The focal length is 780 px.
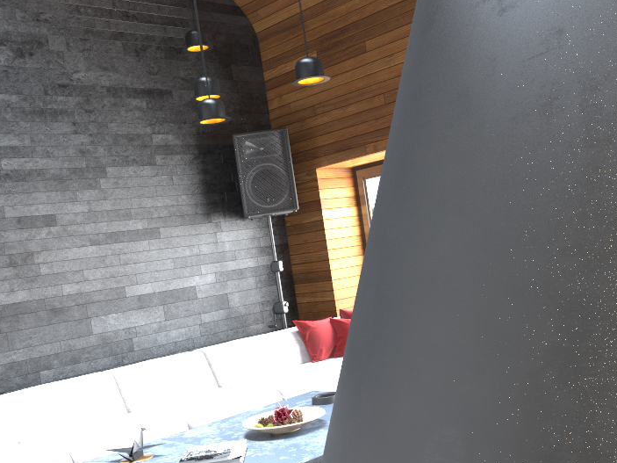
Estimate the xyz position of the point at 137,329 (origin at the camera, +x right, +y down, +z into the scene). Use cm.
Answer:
(-131, 75, 600)

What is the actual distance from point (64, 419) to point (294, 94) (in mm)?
3559

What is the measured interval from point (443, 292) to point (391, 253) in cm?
11

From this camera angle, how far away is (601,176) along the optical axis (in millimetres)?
497

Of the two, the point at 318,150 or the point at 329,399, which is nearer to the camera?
the point at 329,399

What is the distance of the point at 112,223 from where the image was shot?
597cm

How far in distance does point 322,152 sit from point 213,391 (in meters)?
2.50

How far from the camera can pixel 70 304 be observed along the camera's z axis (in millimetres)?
5667

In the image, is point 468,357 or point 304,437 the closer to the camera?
point 468,357

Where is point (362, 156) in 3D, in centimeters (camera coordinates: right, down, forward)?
(45, -61, 639)

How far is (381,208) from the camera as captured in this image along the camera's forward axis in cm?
77

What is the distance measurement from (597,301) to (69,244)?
558 cm

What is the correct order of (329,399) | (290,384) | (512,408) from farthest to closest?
1. (290,384)
2. (329,399)
3. (512,408)

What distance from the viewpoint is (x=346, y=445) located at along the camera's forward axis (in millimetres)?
704

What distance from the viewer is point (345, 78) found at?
6.44 meters

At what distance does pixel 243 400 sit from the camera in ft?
15.1

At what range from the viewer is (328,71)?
21.6ft

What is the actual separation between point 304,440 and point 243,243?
140 inches

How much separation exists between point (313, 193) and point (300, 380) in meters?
2.28

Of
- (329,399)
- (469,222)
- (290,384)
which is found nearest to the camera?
(469,222)

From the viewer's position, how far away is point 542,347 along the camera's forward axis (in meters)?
0.50

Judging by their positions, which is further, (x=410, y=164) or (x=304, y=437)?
(x=304, y=437)

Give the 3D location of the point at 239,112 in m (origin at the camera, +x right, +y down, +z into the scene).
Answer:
(-0.61, -1.05, 6.93)
